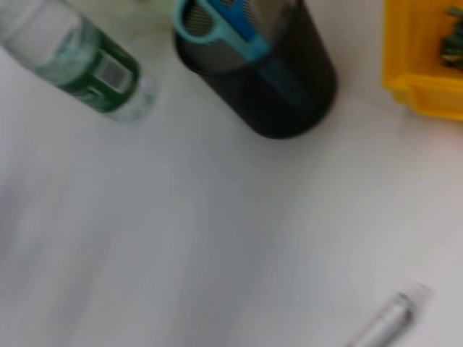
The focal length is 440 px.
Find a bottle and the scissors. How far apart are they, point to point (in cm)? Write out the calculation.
Bottle: pixel (87, 61), depth ≈ 34.4 cm
Scissors: pixel (218, 24), depth ≈ 28.5 cm
Difference in the image plane ≈ 10.4 cm
Depth difference = 34.4 - 28.5 = 5.9 cm
Distance = √(difference in the image plane² + depth difference²) = √(10.4² + 5.9²) = 12.0 cm
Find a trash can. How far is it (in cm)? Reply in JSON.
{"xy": [427, 65], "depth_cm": 28.3}
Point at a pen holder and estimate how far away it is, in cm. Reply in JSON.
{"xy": [268, 80], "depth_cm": 26.9}
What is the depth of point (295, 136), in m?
0.334
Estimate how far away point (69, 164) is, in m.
0.437
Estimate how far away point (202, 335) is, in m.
0.316
